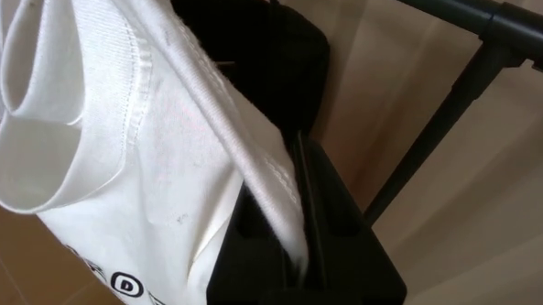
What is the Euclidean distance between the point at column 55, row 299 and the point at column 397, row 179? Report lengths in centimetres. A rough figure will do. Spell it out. One hundred nineteen centimetres
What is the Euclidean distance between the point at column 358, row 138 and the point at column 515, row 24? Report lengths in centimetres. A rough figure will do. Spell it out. Fifty-one centimetres
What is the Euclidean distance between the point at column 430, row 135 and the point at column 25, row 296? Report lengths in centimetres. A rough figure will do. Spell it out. One hundred thirty centimetres
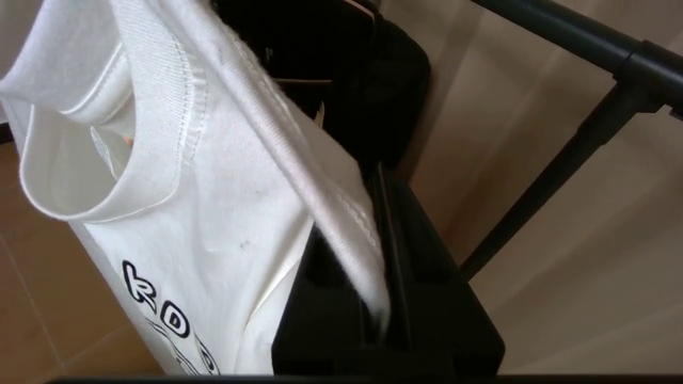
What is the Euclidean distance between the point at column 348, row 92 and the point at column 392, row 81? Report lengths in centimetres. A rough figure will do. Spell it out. Eight centimetres
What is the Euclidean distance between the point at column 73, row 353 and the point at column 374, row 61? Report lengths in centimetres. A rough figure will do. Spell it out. One hundred seventeen centimetres
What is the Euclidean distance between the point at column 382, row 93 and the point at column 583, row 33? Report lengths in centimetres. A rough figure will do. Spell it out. Forty-three centimetres
